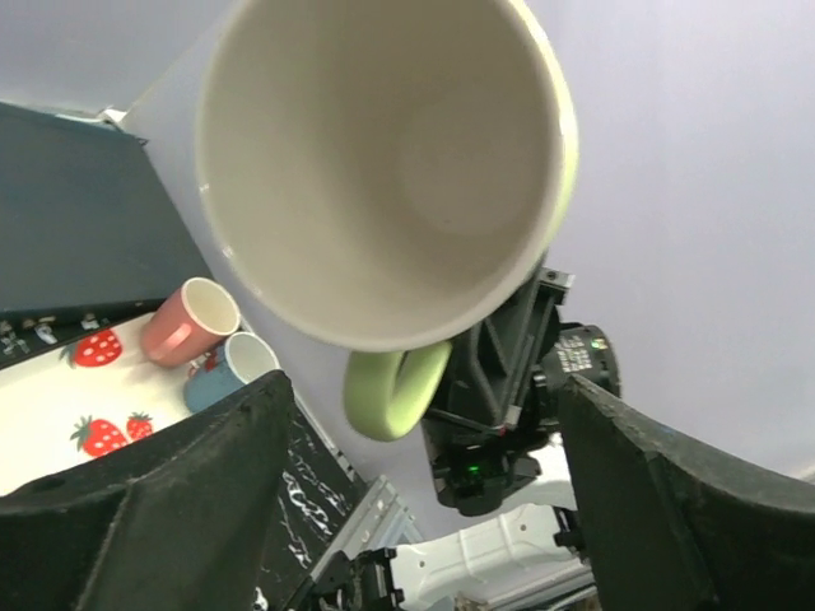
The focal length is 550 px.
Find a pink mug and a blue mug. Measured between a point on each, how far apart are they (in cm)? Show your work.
Pink mug: at (196, 318), depth ~ 67.9 cm
Blue mug: at (241, 362), depth ~ 68.4 cm
Offset across the image ~ 7.6 cm
Depth offset = 68.4 - 67.9 = 0.5 cm
Distance = sqrt(offset across the image**2 + depth offset**2) = sqrt(7.6**2 + 0.5**2) = 7.6 cm
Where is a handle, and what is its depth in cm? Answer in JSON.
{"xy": [391, 388], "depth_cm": 14.8}
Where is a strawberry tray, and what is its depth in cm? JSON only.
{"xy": [38, 416], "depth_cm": 53.6}
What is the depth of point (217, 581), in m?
0.098
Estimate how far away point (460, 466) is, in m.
0.363
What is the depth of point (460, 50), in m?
0.129
